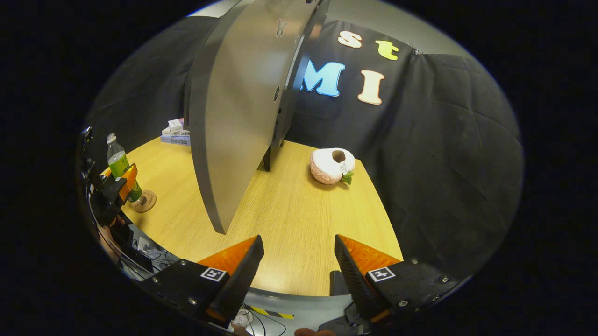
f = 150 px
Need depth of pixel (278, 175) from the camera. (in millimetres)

around 500mm

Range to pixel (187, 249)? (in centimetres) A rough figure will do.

around 20cm

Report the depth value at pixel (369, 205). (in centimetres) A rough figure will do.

around 46cm

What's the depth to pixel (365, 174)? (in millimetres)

around 651mm

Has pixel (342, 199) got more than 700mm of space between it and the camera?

no

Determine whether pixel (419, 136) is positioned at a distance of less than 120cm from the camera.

yes

